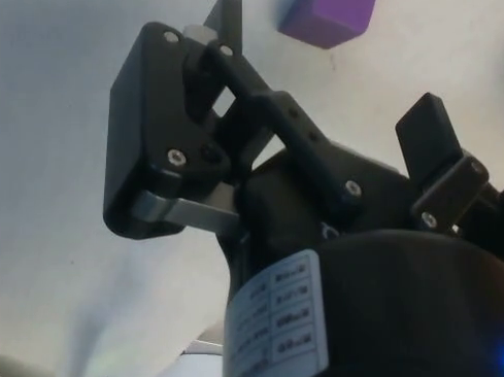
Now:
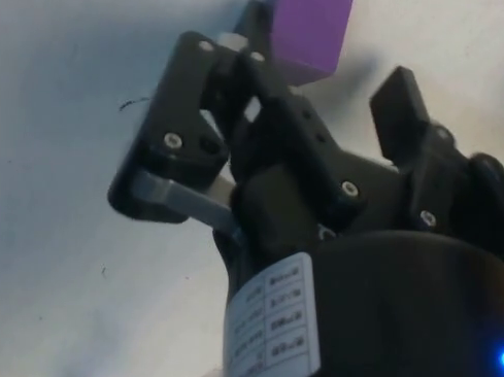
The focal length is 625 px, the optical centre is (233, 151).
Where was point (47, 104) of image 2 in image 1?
[108, 56]
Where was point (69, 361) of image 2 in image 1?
[90, 308]
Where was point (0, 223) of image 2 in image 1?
[48, 167]
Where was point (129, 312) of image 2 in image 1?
[152, 261]
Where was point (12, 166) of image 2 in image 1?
[68, 112]
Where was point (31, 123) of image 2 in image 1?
[91, 72]
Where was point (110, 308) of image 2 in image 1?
[135, 256]
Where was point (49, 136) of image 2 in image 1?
[105, 86]
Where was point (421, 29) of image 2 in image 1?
[434, 4]
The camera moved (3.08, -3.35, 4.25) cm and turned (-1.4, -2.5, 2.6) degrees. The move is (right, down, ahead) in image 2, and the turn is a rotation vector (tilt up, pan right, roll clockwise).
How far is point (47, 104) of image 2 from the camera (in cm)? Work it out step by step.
Same point in image 1: (108, 56)
Lens distortion: small
With the camera's turn undone = (108, 56) rotated by (1.4, 2.5, -2.6) degrees = (131, 46)
Disparity in x = 131 - 47 = 84 px
Pixels from centre = 131 - 233 = -102 px
Depth = (focal length * move right - pixels from centre * move ahead) / disparity = (625 * 3.08 - (-102) * 4.25) / 84 = (1925 - (-433.5)) / 84 = 2358.5 / 84 = 28.1 cm
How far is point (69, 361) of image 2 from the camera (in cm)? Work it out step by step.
Same point in image 1: (90, 308)
Lens distortion: small
With the camera's turn undone = (90, 308) rotated by (1.4, 2.5, -2.6) degrees = (126, 296)
Disparity in y = 296 - 361 = -65 px
Pixels from centre = 296 - 151 = 145 px
Depth = (focal length * move down - pixels from centre * move ahead) / disparity = (625 * (-3.35) - 145 * 4.25) / (-65) = (-2093.75 - 616.25) / (-65) = -2710 / (-65) = 41.7 cm
